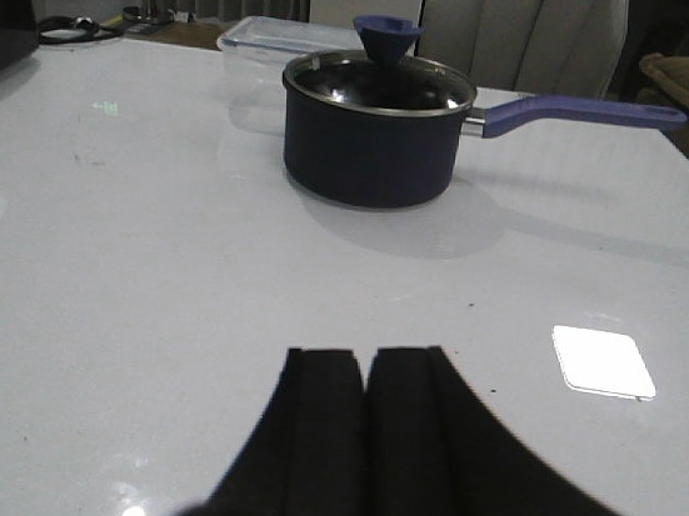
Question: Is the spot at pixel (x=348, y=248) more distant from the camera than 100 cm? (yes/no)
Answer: no

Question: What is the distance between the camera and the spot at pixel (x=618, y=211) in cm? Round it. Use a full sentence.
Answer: Along the camera's viewing axis, the spot at pixel (x=618, y=211) is 59 cm out.

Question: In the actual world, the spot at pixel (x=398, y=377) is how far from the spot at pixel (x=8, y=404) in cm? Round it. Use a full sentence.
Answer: The distance separating the spot at pixel (x=398, y=377) and the spot at pixel (x=8, y=404) is roughly 28 cm.

